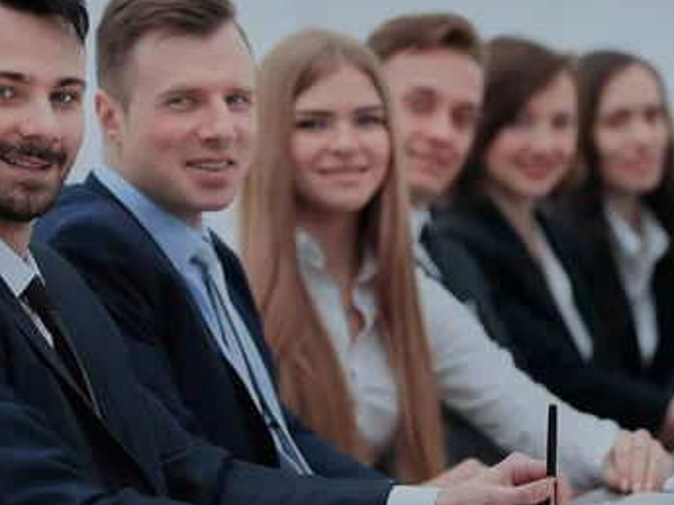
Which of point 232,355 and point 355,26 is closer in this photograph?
point 232,355

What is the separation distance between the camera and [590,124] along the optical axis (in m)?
5.28

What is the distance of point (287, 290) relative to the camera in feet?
10.2

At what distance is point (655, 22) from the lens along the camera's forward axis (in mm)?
7415

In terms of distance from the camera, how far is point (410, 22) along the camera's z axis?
4.08m

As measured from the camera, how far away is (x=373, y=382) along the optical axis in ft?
10.7

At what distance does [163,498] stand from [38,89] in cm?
50

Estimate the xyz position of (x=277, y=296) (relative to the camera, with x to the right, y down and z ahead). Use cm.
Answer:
(-11, 8, 311)

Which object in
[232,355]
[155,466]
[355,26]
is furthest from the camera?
[355,26]

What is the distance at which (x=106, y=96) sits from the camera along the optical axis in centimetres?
278

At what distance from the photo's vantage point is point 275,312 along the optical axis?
10.2 ft

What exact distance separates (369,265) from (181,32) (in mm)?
746

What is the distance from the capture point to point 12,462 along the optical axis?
5.86 ft

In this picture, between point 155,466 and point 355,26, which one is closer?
point 155,466

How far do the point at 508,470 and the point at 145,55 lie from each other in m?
0.88

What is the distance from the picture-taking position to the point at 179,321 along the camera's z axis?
8.28ft

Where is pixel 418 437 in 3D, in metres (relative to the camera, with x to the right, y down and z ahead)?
(0.15, 0.35, 3.25)

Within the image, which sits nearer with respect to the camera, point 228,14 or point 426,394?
point 228,14

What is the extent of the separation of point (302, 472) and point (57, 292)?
0.66 metres

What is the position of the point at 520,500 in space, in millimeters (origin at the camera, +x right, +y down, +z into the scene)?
(242, 327, 2258)

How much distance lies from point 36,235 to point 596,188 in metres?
2.94

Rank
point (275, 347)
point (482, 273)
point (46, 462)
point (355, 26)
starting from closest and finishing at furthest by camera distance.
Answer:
1. point (46, 462)
2. point (275, 347)
3. point (482, 273)
4. point (355, 26)

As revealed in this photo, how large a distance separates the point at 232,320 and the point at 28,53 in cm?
77
